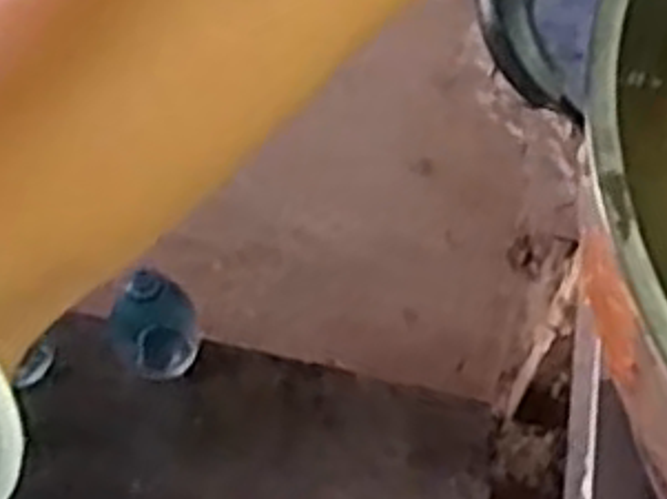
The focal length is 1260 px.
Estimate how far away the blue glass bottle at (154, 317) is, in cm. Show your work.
Edge pixels: (152, 268), (152, 379)
True size ≈ 9.2 cm
Apparent size = 379 − 268 = 111 px
Depth = focal length × true size ÷ apparent size = 1260 × 9.2 ÷ 111 = 104.4 cm
